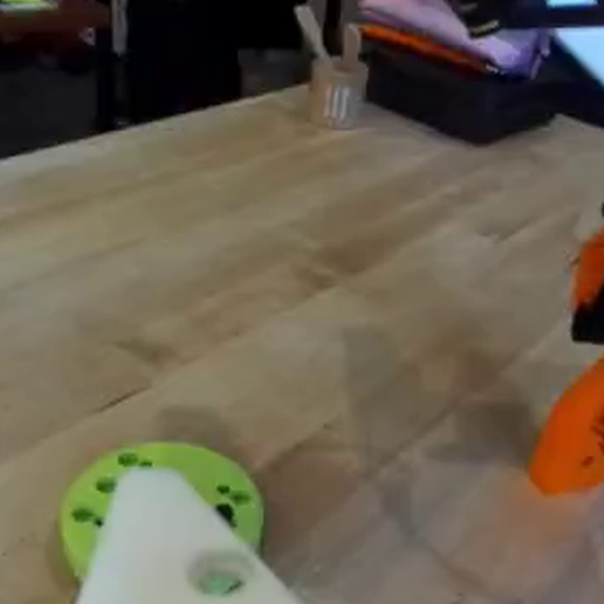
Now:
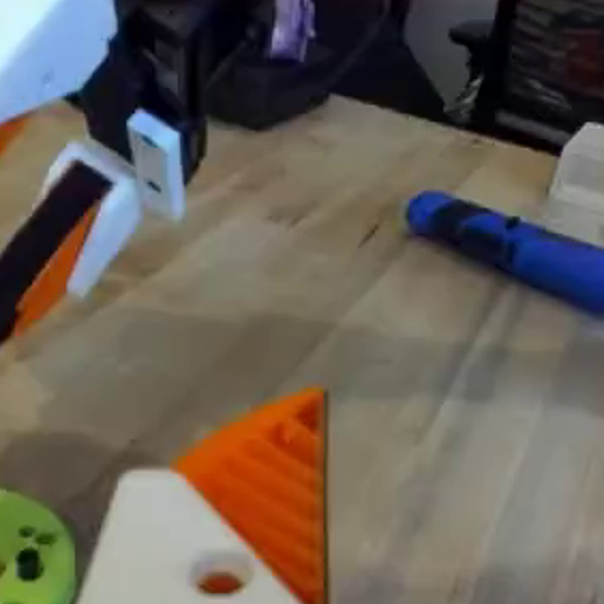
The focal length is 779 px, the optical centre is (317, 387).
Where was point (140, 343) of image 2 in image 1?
[341, 336]
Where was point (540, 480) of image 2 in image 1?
out of view
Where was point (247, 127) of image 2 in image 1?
[467, 141]
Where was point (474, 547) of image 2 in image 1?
out of view
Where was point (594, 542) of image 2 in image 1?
out of view
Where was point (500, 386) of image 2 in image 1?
out of view
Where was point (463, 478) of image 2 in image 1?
out of view
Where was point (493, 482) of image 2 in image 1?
out of view
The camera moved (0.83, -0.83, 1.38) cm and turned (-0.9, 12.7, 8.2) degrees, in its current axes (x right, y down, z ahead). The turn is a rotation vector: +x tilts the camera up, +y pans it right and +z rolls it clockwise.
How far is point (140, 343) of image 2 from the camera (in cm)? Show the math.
Match in image 1: (341, 336)
Lens distortion: small
With the camera's turn undone = (341, 336) rotated by (0.9, -12.7, -8.2) degrees = (158, 332)
Parallax in x = 158 - 140 = 18 px
Pixels from centre = 158 - 317 = -159 px
Depth = (focal length * move right - pixels from centre * move ahead) / parallax = (779 * 0.83 - (-159) * 1.38) / 18 = (646.57 - (-219.42)) / 18 = 865.99 / 18 = 48.1 cm
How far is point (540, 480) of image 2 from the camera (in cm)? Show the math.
Match in image 1: out of view, so can't triangulate
Estimated depth ≈ 42.9 cm
